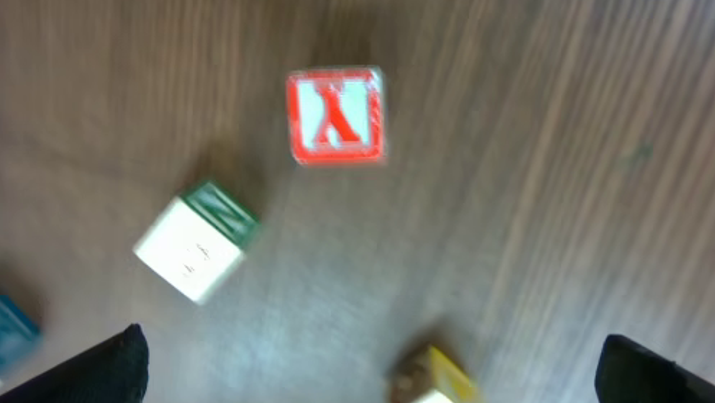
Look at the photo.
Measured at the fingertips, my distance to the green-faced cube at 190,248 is 10.2 cm.
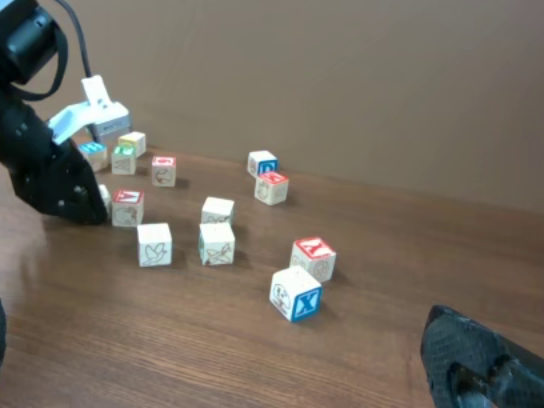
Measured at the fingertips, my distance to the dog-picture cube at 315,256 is 31.5 cm.
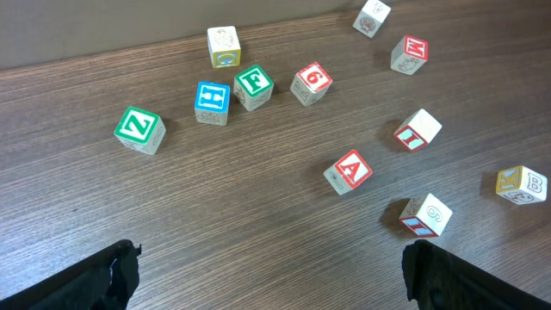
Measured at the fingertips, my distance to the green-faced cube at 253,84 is 21.2 cm.
